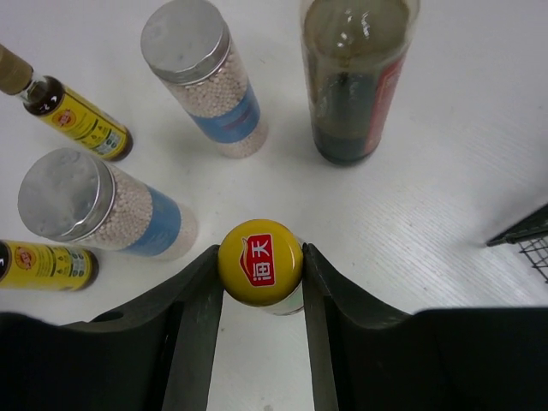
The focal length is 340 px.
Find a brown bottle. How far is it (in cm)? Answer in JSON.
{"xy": [48, 98], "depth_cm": 26.9}
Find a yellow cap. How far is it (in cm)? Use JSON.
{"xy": [259, 253], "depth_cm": 12.7}
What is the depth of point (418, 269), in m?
0.30
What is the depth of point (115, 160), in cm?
37.0
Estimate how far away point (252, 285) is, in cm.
12.4
